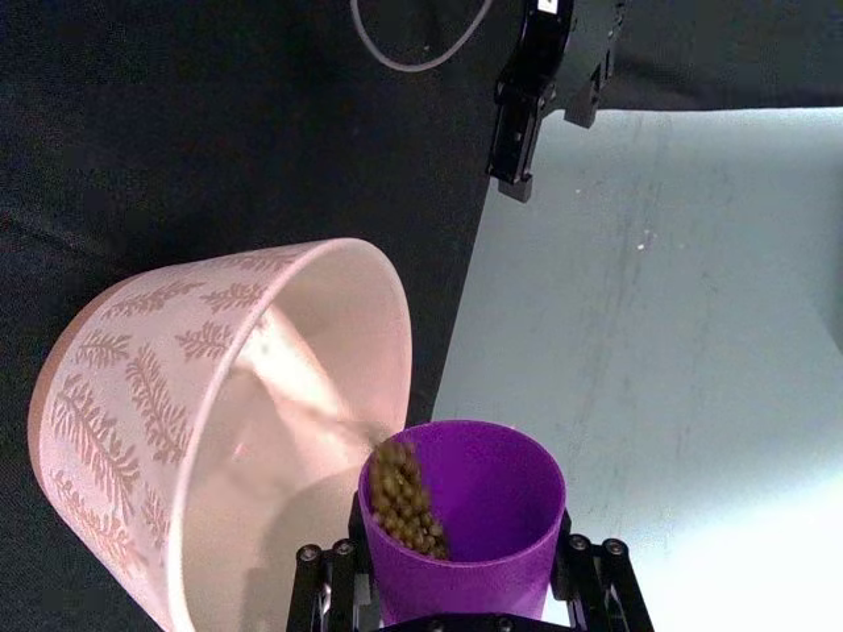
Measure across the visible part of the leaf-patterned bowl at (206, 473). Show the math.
True size ≈ 13.5 cm
Edge pixels: (35, 470), (402, 421)
Size in the image = √((402 − 35)² + (470 − 421)²) = 370 px
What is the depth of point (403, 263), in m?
0.40
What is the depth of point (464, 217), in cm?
51.9
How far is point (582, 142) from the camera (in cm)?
88.6
